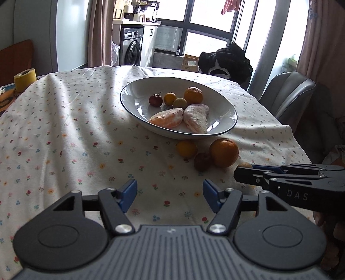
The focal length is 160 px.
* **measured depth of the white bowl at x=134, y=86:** 11.4 inches
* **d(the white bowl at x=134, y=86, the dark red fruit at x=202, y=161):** 7.7 inches
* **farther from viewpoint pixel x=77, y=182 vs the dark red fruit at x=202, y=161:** the dark red fruit at x=202, y=161
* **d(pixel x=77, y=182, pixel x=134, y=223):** 3.1 inches
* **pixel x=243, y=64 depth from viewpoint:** 40.9 inches
